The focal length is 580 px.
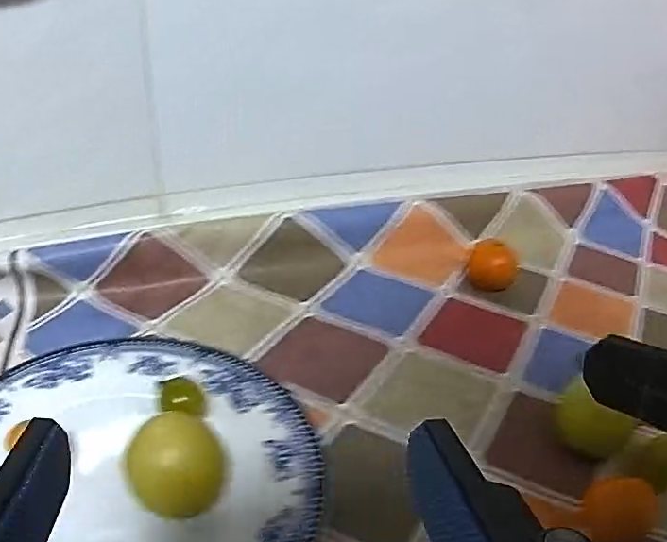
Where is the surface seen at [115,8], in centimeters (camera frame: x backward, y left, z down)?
(-35.3, 14.5, -18.4)

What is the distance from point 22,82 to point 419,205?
0.33m

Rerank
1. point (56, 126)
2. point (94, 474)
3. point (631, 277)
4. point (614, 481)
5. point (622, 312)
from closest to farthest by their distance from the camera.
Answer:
point (614, 481) < point (94, 474) < point (56, 126) < point (622, 312) < point (631, 277)

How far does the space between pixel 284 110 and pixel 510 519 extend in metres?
0.39

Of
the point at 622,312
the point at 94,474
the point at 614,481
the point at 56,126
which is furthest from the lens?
the point at 622,312

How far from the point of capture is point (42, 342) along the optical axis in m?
0.37

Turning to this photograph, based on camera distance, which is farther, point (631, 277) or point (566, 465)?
point (631, 277)

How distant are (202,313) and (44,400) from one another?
0.438 feet

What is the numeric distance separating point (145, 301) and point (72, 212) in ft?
0.31

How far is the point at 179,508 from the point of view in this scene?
0.790 feet

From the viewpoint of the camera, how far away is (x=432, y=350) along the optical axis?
381 millimetres

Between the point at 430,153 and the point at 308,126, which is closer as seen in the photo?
the point at 308,126

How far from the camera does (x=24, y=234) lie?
404 mm

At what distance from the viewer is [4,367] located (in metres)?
0.34

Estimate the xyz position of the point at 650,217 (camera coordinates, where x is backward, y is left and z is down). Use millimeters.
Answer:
(-559, -345, -57)

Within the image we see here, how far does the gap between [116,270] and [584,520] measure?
35.5cm

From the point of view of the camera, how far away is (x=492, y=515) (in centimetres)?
8.5

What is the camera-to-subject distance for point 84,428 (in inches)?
11.66

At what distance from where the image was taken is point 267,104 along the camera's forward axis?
1.407 feet

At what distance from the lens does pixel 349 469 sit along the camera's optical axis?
0.958ft

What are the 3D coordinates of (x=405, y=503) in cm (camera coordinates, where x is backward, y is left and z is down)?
(-27.5, -3.9, 11.6)

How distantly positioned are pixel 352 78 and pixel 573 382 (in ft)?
0.92

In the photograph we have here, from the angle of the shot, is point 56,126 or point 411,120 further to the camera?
point 411,120
